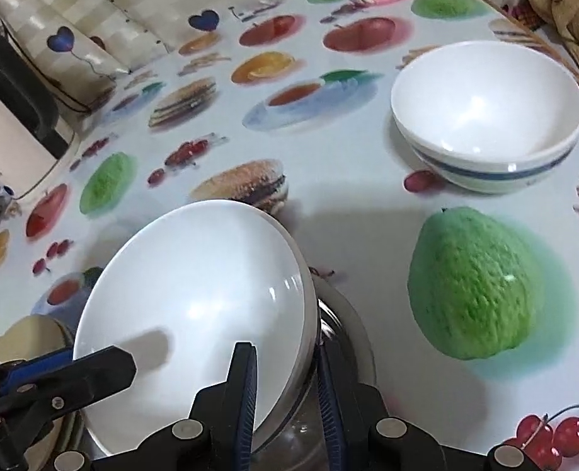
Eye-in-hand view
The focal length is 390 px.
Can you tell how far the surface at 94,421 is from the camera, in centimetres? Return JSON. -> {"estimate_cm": 13.5}
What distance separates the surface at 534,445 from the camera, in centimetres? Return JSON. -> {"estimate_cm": 12.9}
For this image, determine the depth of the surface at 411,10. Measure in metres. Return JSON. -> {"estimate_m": 0.380}
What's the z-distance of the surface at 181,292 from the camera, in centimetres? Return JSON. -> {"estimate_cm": 18.2}
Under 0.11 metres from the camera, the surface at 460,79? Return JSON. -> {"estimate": false}
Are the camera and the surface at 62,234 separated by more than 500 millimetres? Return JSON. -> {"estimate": false}
